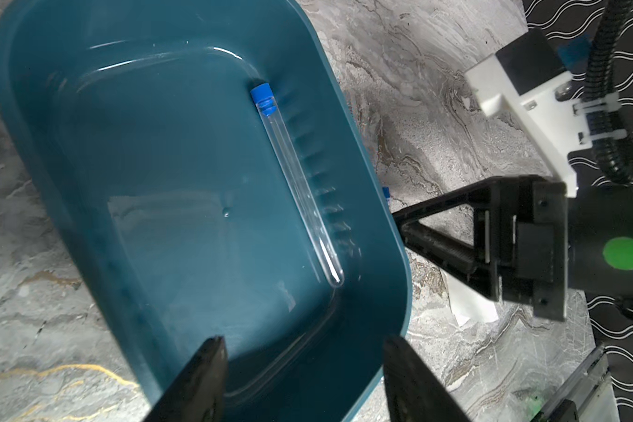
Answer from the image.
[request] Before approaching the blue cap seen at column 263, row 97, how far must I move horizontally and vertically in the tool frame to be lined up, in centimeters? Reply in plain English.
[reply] In the tool frame, pointing the fingers straight at the blue cap seen at column 263, row 97 calls for a shift of 3.3 cm left and 3.4 cm up.
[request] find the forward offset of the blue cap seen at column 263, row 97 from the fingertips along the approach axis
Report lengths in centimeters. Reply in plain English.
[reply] The fingertips would draw even with the blue cap seen at column 263, row 97 after a forward move of 17.7 cm.
